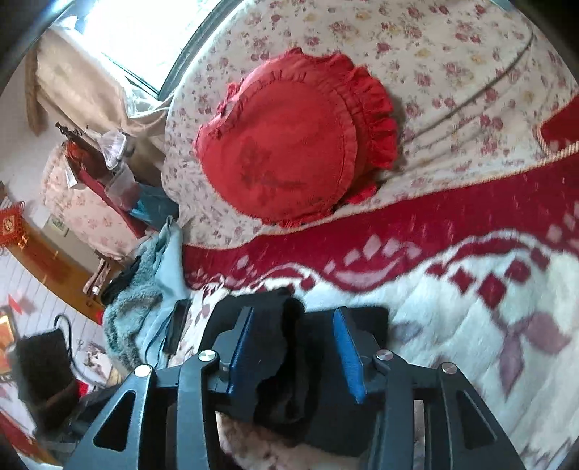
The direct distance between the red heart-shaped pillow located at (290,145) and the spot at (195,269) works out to 47.0cm.
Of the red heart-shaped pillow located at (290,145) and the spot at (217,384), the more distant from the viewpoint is the red heart-shaped pillow located at (290,145).
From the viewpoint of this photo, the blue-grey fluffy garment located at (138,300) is 52.6cm away.
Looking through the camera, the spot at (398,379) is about 6.1cm away.
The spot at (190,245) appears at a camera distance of 66.9cm.
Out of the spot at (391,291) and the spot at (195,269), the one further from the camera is the spot at (195,269).
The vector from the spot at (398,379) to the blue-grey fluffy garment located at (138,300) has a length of 67.2cm.
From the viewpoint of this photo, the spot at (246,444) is 19.7cm away.
